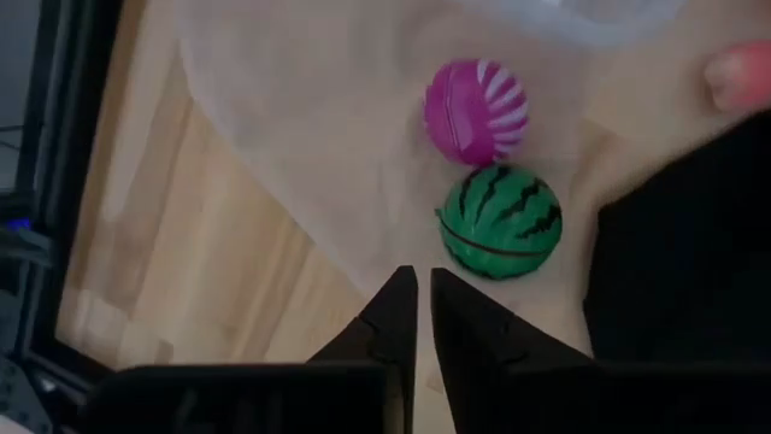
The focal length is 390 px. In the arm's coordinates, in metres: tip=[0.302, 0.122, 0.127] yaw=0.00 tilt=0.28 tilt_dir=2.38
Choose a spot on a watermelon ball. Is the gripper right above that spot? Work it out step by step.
Watermelon ball: pixel (499, 216)
Spot straight below the gripper: (446, 228)
Offset right in the image ≈ 0.025 m
Offset up in the image ≈ 0.008 m
Image right, in the arm's axes = (cos(yaw), sin(yaw)) = (cos(0.00), sin(0.00)) = (1.000, 0.000)
Image up, in the arm's axes = (-sin(yaw), cos(yaw)) = (0.000, 1.000)
Move = offset right × image right + offset up × image up = 0.025 × (1.000, 0.000) + 0.008 × (0.000, 1.000) = (0.025, 0.008) m
New position = tip + move = (0.302, 0.122) + (0.025, 0.008) = (0.327, 0.130) m
Length of the move = √(0.025² + 0.008²) = 0.026 m
Lined up (within 0.02 m)? 0.026 ≥ 0.02, so no
